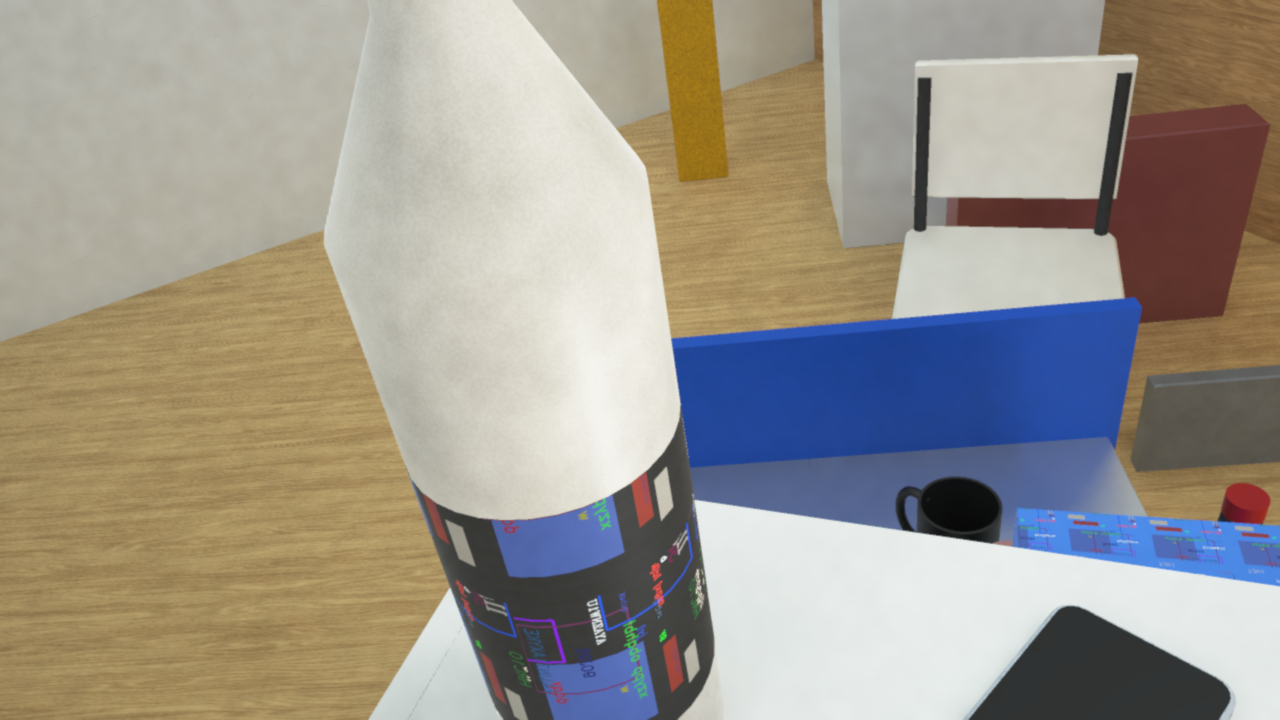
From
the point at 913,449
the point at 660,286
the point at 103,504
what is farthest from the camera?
the point at 103,504

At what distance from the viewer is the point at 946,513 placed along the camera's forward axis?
102.5 cm

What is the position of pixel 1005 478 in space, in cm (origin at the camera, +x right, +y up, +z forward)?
(41.5, -13.4, 113.5)

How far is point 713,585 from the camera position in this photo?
1.482 ft

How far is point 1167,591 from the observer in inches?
16.38

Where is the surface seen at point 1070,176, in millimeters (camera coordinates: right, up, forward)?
(913, 389, 2122)

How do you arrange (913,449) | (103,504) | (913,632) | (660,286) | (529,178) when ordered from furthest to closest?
(103,504) > (913,449) > (913,632) > (660,286) > (529,178)

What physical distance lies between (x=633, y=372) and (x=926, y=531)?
766mm

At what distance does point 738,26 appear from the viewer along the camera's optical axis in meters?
4.218

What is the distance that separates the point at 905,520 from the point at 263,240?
3.173 metres

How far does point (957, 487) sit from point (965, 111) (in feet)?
4.360

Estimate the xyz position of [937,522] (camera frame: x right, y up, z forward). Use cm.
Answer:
(30.6, -16.7, 103.1)

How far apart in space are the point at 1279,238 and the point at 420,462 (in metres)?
3.194

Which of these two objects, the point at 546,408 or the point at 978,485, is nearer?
the point at 546,408

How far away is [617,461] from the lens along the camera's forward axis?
279 millimetres

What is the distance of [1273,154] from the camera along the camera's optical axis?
276.0 centimetres

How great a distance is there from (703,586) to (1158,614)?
0.199 metres

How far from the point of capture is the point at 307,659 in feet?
6.939

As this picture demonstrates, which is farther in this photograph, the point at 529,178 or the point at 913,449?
the point at 913,449

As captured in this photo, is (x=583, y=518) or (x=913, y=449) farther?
(x=913, y=449)

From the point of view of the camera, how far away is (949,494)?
1010 mm

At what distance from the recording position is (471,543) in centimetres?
29.2

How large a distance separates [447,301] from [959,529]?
903mm
